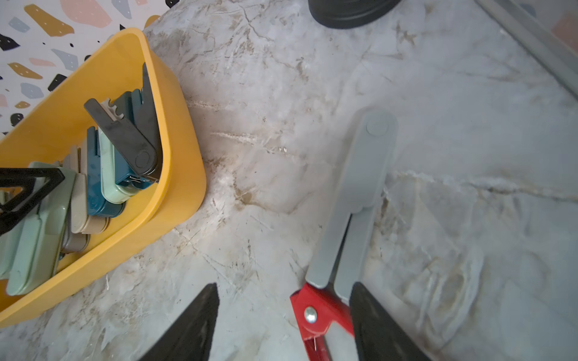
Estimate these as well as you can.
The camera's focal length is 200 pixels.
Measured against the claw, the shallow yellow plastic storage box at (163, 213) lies left.
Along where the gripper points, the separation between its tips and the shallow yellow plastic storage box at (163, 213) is 3.4 inches.
